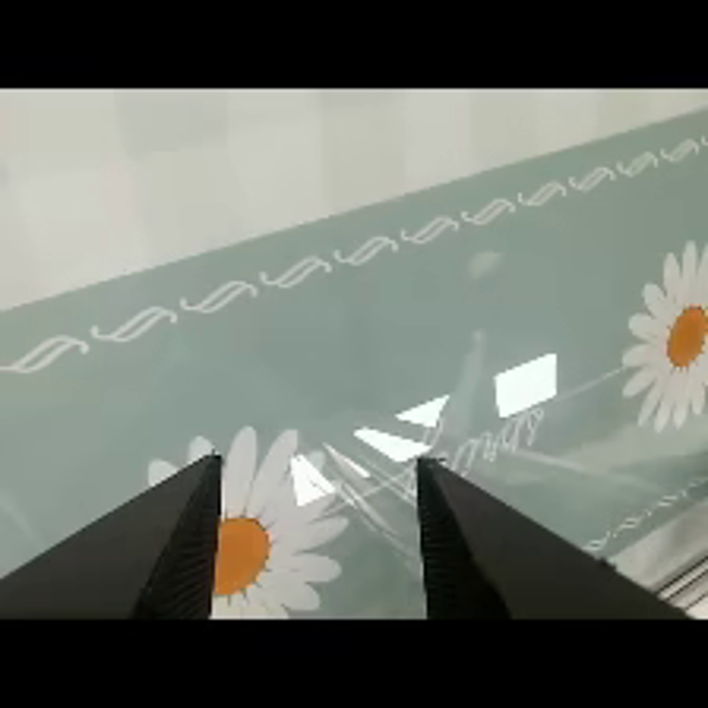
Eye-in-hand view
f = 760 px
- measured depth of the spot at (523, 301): 376mm
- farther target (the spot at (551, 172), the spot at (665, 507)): the spot at (665, 507)
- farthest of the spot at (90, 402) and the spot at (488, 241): the spot at (488, 241)
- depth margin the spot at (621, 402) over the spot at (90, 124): 194mm
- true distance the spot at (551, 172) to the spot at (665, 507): 258mm
